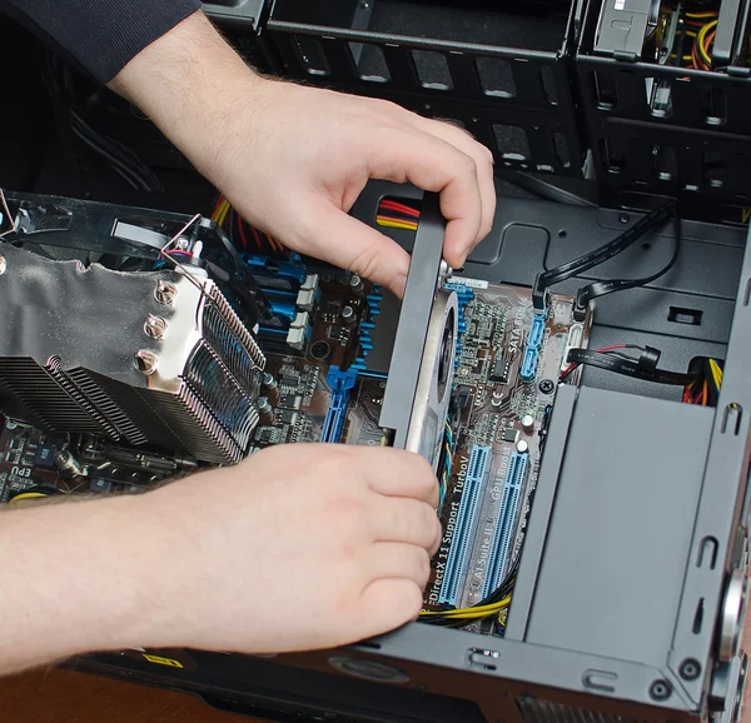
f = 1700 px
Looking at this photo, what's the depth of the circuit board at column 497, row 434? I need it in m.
0.892
